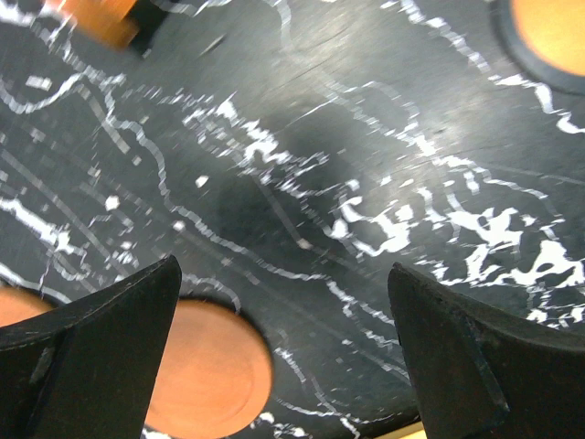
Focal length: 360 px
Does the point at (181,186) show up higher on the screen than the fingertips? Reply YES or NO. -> YES
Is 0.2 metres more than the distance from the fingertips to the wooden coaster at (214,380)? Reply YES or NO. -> YES
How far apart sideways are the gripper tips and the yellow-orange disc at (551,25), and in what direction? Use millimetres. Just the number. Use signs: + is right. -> 119
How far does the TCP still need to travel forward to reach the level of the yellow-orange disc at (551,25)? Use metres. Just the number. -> 0.088
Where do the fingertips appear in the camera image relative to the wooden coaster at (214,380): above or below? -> above
